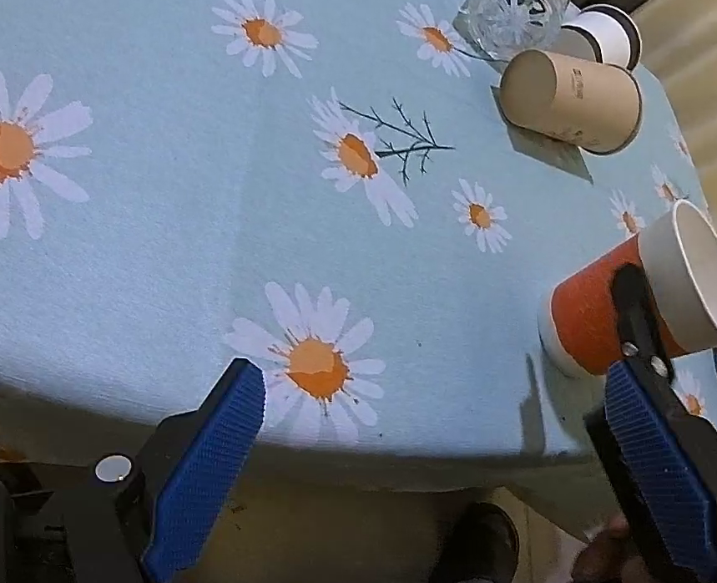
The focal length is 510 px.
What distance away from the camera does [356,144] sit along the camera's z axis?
0.23 m

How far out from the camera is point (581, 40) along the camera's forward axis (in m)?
0.33

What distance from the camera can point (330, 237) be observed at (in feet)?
0.67

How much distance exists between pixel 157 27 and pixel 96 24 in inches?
1.09

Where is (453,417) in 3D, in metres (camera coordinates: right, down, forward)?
(0.038, 0.052, 0.205)

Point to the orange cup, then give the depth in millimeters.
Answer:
[589, 311], 226 millimeters

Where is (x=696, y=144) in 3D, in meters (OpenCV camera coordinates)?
(0.798, -0.336, 1.001)

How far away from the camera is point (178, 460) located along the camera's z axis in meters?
0.09

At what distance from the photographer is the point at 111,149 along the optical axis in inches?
6.39

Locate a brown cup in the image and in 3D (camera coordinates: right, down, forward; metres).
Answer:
(569, 98), at (0.126, -0.116, 0.277)

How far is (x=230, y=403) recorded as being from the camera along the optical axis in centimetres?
10.3

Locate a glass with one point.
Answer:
[519,6]

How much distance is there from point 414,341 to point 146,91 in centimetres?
14.5

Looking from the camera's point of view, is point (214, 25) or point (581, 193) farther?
point (581, 193)

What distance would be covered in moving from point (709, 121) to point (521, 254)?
3.576ft

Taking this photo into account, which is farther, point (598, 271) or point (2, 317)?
point (598, 271)

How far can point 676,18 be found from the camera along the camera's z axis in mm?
994

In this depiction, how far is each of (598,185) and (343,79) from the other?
0.733ft

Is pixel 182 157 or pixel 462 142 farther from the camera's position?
pixel 462 142

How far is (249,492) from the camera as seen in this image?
0.55m
